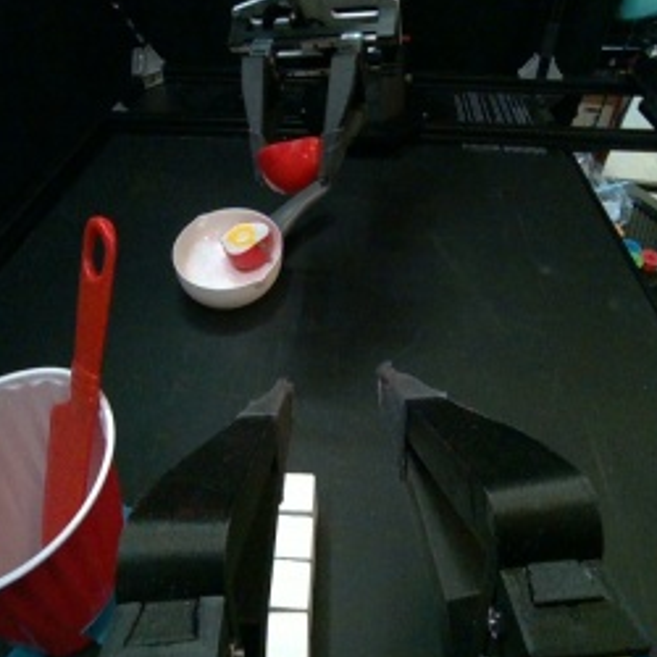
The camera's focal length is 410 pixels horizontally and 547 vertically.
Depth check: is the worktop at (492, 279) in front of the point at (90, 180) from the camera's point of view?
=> yes
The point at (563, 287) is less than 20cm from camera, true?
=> no
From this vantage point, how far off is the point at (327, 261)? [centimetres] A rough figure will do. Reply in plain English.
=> From the viewpoint of this photo, the point at (327, 261) is 49cm away.
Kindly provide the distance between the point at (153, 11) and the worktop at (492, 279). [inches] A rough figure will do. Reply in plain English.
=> The worktop at (492, 279) lies at a distance from the point at (153, 11) of about 30in.
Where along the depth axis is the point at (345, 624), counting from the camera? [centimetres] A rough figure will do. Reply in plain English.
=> The range from the camera to the point at (345, 624) is 27cm.
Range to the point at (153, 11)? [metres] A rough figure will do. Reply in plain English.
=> Seen from the camera, the point at (153, 11) lies at a depth of 0.81m.
